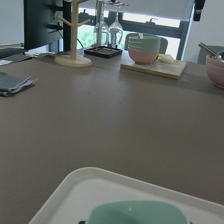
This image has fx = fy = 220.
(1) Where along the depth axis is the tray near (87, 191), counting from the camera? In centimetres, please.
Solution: Around 26.9 centimetres.
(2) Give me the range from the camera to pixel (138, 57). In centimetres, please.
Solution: It's about 88.3 centimetres away.
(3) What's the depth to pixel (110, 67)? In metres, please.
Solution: About 0.859 metres from the camera.
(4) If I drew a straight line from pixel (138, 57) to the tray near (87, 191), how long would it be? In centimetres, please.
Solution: Roughly 70.6 centimetres in a straight line.
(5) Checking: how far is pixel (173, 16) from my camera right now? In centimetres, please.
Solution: Around 211.2 centimetres.
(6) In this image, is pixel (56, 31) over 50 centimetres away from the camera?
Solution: yes
